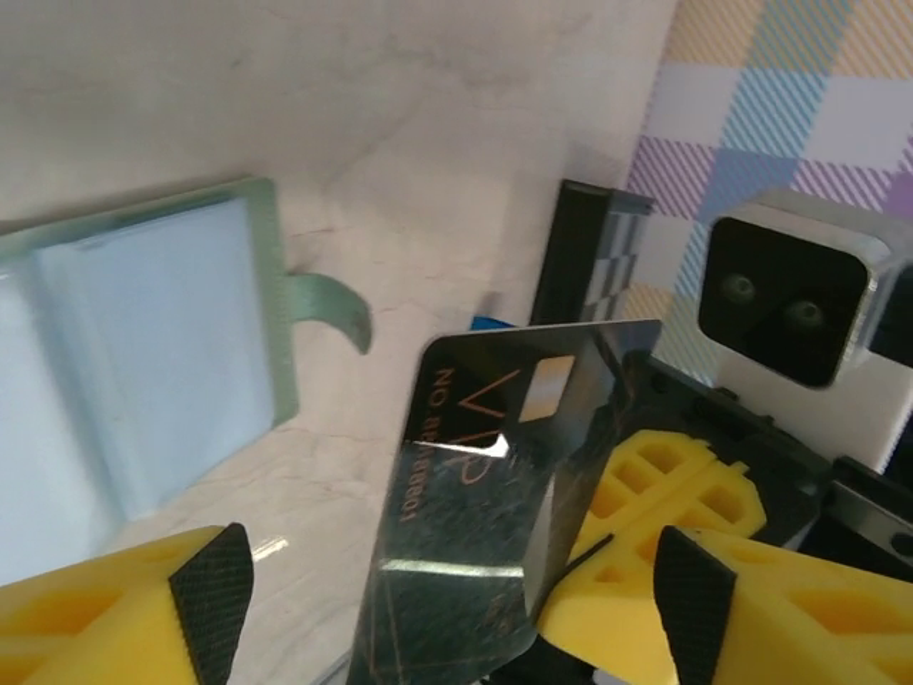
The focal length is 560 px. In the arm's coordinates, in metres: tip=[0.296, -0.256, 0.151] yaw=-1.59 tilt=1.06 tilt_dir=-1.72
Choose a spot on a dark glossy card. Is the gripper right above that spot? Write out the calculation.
Dark glossy card: at (492, 500)
Going straight down, the gripper lands at: (439, 550)
Error right in the image ≈ 0.010 m
Error up in the image ≈ 0.005 m
Image right, in the arm's axes = (cos(yaw), sin(yaw)) = (cos(-1.59), sin(-1.59)) = (-0.019, -1.000)
Image up, in the arm's axes = (-sin(yaw), cos(yaw)) = (1.000, -0.019)
Move = error right · image right + error up · image up = 0.010 · (-0.019, -1.000) + 0.005 · (1.000, -0.019) = (0.005, -0.010) m
Goal = tip + move = (0.296, -0.256) + (0.005, -0.010) = (0.301, -0.266) m
Length of the move = √(0.005² + (-0.010)²) = 0.011 m
Lined up (within 0.02 m)? 0.011 < 0.02, so yes
